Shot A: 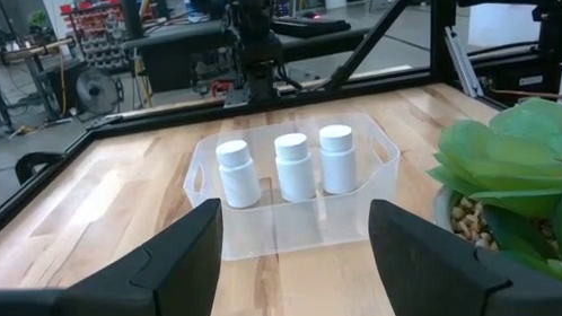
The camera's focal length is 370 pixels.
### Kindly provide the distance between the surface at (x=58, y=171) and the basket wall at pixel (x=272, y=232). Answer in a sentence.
The vector from the surface at (x=58, y=171) to the basket wall at pixel (x=272, y=232) has a length of 51.6 cm.

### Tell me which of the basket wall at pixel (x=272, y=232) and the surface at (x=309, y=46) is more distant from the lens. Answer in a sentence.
Between the basket wall at pixel (x=272, y=232) and the surface at (x=309, y=46), the greater distance from the camera belongs to the surface at (x=309, y=46).

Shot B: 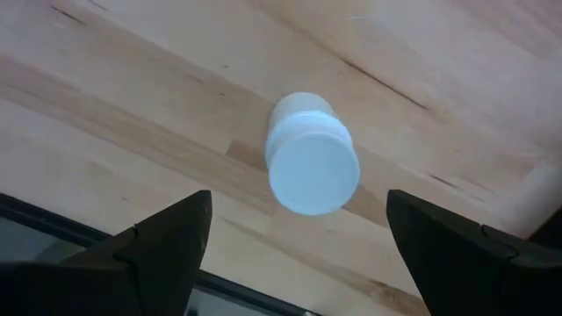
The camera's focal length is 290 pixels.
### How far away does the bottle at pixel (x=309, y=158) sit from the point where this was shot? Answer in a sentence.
The camera sees the bottle at pixel (x=309, y=158) at a depth of 10.6 cm.

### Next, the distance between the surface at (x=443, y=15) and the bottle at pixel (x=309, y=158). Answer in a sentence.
Between the surface at (x=443, y=15) and the bottle at pixel (x=309, y=158), the distance is 11.7 cm.

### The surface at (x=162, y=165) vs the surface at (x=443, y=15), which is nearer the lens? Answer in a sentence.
Comparing how far the surface at (x=162, y=165) and the surface at (x=443, y=15) are from the camera, the nearer is the surface at (x=443, y=15).

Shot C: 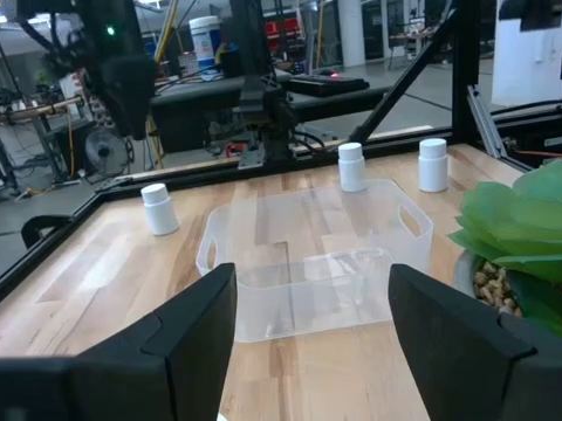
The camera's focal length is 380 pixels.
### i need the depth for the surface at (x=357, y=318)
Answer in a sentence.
The camera is separated from the surface at (x=357, y=318) by 34.9 cm.

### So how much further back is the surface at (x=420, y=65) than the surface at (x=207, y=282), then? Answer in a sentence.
Depth-wise, the surface at (x=420, y=65) exceeds the surface at (x=207, y=282) by 69.7 cm.

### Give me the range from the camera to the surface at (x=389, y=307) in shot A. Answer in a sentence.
Looking through the camera, the surface at (x=389, y=307) in shot A is about 29.7 cm away.

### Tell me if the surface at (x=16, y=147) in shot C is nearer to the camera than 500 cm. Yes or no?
Yes.

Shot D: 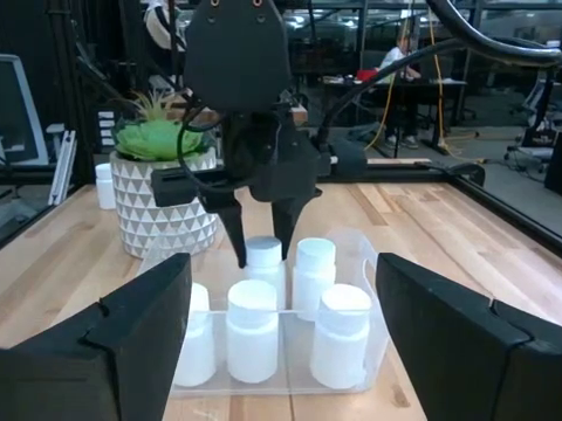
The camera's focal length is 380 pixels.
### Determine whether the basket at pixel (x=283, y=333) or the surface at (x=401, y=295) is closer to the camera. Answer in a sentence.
Weighing the basket at pixel (x=283, y=333) against the surface at (x=401, y=295) for camera distance, the nearer is the surface at (x=401, y=295).

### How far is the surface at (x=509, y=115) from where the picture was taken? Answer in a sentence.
From the lens, the surface at (x=509, y=115) is about 426.7 cm away.

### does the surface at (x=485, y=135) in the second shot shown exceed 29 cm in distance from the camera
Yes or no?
No.

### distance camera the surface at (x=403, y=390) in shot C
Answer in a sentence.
The camera is separated from the surface at (x=403, y=390) in shot C by 28.0 cm.

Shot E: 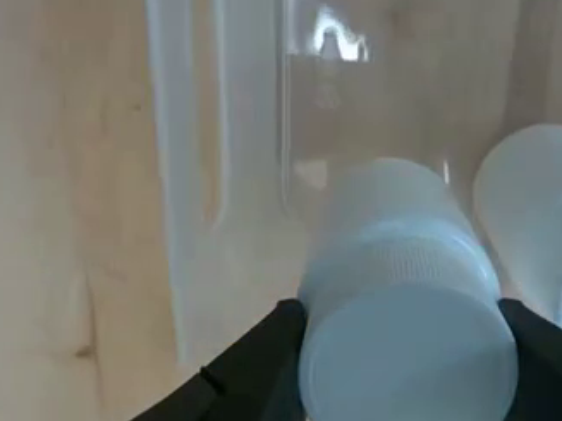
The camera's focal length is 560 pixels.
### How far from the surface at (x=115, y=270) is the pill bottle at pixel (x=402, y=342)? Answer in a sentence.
The vector from the pill bottle at pixel (x=402, y=342) to the surface at (x=115, y=270) has a length of 13.0 cm.

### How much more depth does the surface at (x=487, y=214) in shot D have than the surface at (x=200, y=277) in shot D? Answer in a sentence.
The additional distance from the camera to the surface at (x=487, y=214) in shot D, beyond the surface at (x=200, y=277) in shot D, is 19.5 cm.

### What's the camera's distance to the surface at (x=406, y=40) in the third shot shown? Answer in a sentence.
The surface at (x=406, y=40) in the third shot shown is at a depth of 409.4 cm.

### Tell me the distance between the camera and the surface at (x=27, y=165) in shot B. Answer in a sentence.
The distance from the camera to the surface at (x=27, y=165) in shot B is 18.3 cm.

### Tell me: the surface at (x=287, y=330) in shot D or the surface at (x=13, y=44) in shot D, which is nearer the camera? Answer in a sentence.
Of the surface at (x=287, y=330) in shot D and the surface at (x=13, y=44) in shot D, the shallower in depth is the surface at (x=287, y=330) in shot D.

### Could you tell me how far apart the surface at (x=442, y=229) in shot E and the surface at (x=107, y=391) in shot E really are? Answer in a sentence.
The straight-line distance between the surface at (x=442, y=229) in shot E and the surface at (x=107, y=391) in shot E is 15.7 cm.

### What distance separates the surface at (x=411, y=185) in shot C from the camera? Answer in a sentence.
The image puts the surface at (x=411, y=185) in shot C at a depth of 67.6 cm.

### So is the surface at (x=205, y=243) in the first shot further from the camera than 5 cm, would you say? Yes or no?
Yes.

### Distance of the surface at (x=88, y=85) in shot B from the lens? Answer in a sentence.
The distance from the camera to the surface at (x=88, y=85) in shot B comes out to 16.3 cm.

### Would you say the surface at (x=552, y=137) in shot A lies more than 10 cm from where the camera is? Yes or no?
Yes.

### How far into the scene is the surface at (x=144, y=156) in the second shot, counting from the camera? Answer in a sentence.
By my estimate, the surface at (x=144, y=156) in the second shot is 18.0 cm from the camera.

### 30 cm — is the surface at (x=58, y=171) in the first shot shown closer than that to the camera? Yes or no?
No.

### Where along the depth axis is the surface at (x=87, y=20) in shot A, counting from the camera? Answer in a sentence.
The image puts the surface at (x=87, y=20) in shot A at a depth of 357.2 cm.

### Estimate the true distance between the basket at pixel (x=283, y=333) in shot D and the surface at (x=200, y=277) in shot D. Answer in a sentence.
The estimated distance from the surface at (x=200, y=277) in shot D to the basket at pixel (x=283, y=333) in shot D is 19.6 cm.

